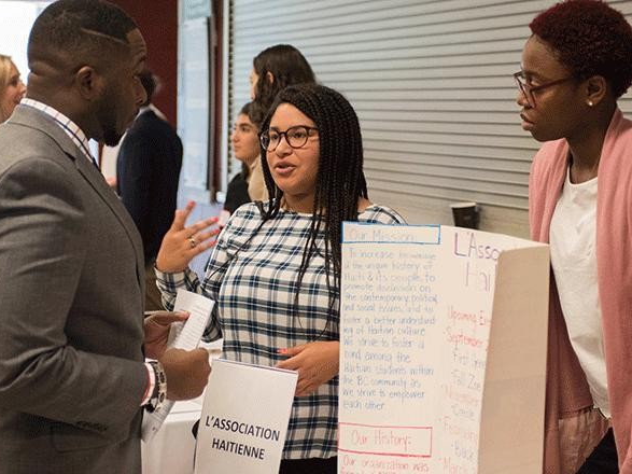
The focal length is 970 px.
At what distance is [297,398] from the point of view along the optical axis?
238cm

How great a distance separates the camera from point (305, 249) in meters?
2.47

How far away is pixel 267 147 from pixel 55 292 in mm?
1158

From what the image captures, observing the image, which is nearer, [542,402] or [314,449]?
[542,402]

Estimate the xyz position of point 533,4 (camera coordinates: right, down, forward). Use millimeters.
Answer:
(818, -873, 3645)

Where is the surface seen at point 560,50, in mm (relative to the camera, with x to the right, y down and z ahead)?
(530, -405, 2102)

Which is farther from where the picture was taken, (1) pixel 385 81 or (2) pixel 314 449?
(1) pixel 385 81

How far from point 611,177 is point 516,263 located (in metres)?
0.36

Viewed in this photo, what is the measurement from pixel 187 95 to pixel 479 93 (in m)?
3.65

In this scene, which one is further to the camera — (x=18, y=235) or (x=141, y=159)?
(x=141, y=159)

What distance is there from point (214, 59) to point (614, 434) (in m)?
5.16

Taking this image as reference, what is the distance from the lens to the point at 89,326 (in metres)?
1.69

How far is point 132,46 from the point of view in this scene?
1.80 m

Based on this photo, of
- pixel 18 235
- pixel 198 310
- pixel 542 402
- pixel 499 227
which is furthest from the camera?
pixel 499 227

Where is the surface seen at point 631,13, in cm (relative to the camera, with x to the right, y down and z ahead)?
(105, -74, 323)

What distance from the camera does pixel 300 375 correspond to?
7.49 ft

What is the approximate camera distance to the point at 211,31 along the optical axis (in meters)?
6.75

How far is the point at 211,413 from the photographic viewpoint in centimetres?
229

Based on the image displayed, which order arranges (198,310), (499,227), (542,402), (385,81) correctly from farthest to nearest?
(385,81) → (499,227) → (198,310) → (542,402)

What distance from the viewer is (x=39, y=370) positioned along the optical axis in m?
1.56

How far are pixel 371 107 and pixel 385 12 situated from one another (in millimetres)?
459

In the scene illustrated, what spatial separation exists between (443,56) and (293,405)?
2.26 m

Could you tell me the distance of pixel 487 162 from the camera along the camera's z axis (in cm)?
396
